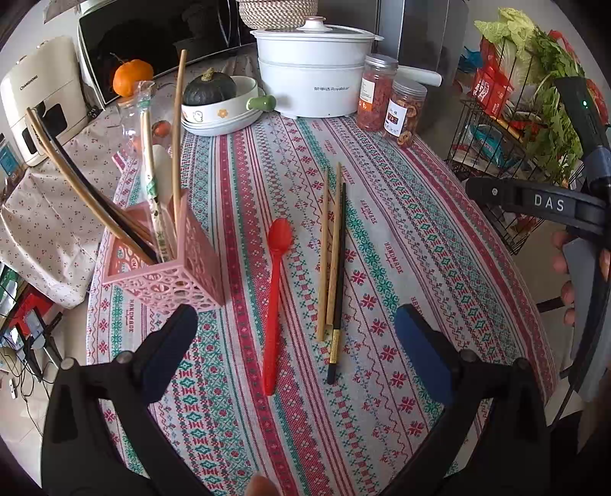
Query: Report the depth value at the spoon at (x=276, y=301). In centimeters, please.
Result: 22.0 cm
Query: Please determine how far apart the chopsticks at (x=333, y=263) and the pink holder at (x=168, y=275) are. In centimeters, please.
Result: 15.8 cm
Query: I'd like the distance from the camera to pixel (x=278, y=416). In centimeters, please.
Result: 16.2 cm
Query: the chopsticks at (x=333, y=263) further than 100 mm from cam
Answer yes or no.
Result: Yes
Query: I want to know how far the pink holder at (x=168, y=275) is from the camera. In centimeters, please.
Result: 15.0 cm
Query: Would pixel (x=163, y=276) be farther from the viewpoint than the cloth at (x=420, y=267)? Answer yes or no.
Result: No
